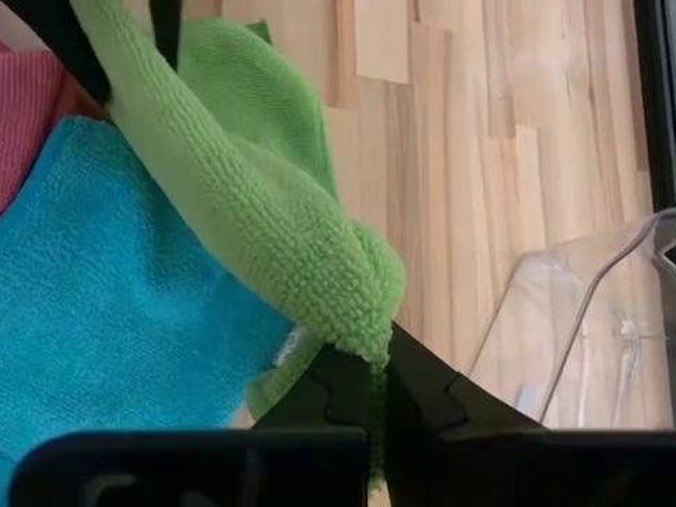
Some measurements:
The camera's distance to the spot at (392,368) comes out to 3.2 inches.
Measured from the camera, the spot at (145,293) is 9.1 inches away.
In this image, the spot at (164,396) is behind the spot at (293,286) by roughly 5.2 inches.
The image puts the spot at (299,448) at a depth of 1.4 inches.
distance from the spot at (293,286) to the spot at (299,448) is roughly 2.6 inches
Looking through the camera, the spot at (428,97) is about 13.5 inches away.
